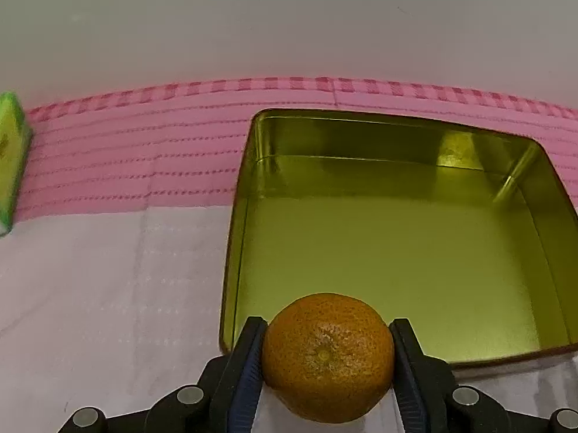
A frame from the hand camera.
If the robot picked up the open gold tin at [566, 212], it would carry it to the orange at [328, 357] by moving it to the left in the frame.
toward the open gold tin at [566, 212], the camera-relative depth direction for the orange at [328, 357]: farther
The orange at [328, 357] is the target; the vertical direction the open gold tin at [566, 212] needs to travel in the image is down.
